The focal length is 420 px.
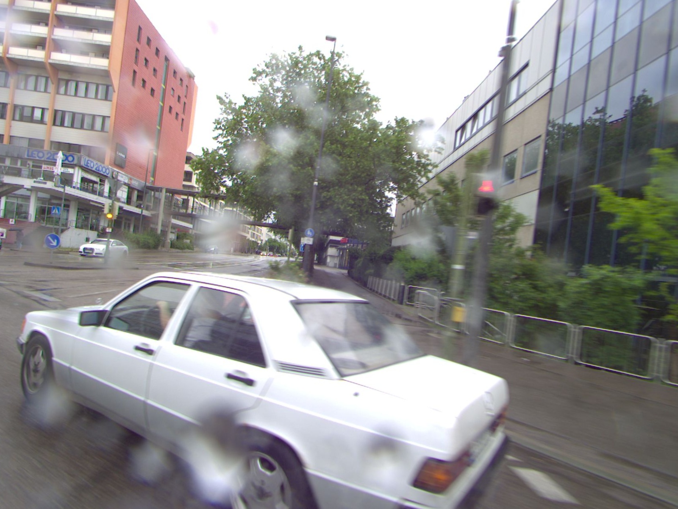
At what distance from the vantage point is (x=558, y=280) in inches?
416

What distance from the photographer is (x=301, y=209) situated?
27.3 meters

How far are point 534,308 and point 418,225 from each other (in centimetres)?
3411

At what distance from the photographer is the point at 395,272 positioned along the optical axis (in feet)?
73.1

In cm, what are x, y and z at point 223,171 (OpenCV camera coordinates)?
(-734, -499, 2637)

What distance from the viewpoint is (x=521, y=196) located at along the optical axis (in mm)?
22491

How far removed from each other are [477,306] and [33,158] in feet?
171

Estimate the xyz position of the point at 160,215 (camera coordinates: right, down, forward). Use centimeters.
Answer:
(-2509, -530, 5813)

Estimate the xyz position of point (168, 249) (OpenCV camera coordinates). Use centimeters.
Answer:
(-2522, -68, 6096)

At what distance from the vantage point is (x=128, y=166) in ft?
180

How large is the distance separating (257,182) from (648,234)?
67.6 feet

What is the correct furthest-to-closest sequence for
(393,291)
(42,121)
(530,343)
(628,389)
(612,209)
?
(42,121)
(393,291)
(530,343)
(612,209)
(628,389)

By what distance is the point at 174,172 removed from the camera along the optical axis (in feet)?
231

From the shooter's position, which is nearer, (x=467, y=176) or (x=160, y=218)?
(x=467, y=176)

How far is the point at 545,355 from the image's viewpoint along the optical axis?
1103 cm

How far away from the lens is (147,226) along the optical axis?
207 feet

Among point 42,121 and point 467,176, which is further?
point 42,121

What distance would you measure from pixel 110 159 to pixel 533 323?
2081 inches

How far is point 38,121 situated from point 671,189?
221 ft

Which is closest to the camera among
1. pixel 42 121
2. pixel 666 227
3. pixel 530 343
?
pixel 666 227

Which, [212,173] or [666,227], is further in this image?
[212,173]

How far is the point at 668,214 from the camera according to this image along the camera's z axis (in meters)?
7.81

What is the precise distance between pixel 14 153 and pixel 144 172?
16752 mm
